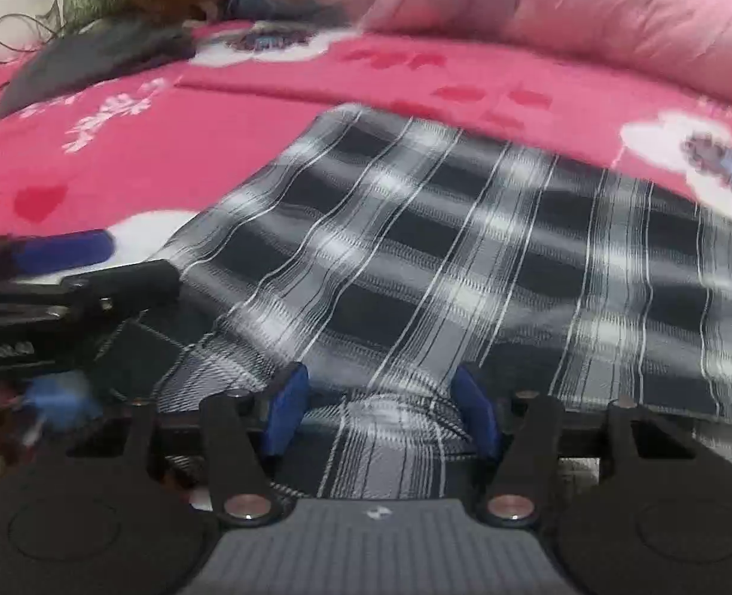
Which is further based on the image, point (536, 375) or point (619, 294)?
point (619, 294)

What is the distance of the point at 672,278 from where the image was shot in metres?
0.191

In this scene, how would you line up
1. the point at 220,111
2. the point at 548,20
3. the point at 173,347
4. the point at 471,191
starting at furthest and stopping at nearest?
the point at 548,20 > the point at 220,111 > the point at 471,191 > the point at 173,347

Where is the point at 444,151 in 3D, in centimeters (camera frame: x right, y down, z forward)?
(5.0, -9.3, 27.3)

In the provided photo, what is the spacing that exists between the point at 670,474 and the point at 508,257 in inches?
6.25

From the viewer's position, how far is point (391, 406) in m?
0.139

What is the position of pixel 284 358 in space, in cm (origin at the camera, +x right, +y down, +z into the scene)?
(-2.9, 2.1, 15.5)

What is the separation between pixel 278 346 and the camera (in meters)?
0.159

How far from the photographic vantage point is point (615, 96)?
42.2 centimetres

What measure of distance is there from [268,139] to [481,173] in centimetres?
16.1

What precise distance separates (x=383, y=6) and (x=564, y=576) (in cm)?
68.8

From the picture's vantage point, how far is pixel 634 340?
164 millimetres

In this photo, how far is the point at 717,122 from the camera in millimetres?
399

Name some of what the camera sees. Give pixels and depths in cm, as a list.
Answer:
- plaid garment (461, 248): 21.1 cm

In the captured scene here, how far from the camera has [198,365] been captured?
0.472 ft

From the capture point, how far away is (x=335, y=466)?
0.123 meters

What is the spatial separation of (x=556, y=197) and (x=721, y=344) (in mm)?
128

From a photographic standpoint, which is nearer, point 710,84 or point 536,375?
point 536,375
